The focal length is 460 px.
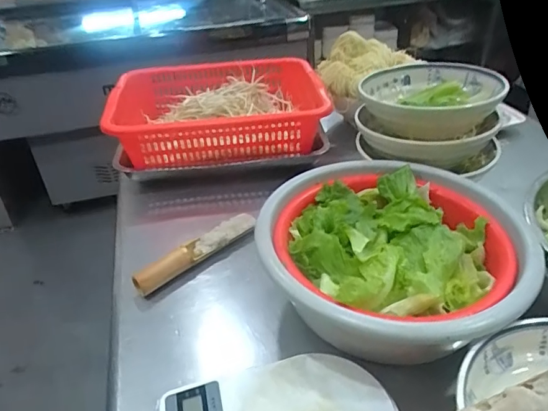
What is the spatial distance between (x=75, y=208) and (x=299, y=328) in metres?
1.85

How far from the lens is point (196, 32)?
208.9 centimetres

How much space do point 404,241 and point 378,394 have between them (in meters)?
0.18

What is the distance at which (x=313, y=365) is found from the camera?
18.12 inches

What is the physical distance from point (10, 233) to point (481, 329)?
2.15 metres

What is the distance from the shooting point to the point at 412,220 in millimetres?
551

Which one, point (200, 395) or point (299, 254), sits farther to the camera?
point (299, 254)

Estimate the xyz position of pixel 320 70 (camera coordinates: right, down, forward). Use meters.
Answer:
(0.100, -0.293, 0.991)

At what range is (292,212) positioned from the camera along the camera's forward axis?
1.915 ft

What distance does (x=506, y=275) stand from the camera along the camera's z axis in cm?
47.0

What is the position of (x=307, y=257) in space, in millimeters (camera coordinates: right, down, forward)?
(38, 59, 513)

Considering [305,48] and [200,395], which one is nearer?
[200,395]

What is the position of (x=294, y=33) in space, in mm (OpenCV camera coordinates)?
(102, -875, 2318)

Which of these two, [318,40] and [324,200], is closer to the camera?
[324,200]

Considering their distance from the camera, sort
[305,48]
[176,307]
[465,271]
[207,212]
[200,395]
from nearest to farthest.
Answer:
[200,395] → [465,271] → [176,307] → [207,212] → [305,48]

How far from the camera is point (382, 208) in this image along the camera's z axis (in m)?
0.62

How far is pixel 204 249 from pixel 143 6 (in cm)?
218.2

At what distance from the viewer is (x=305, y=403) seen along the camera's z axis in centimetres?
43.3

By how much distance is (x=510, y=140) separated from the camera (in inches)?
36.20

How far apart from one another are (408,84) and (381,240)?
38.4 cm

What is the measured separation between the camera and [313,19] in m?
2.40

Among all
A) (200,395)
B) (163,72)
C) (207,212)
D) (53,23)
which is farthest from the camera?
(53,23)

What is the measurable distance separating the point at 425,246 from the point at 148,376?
0.34 meters
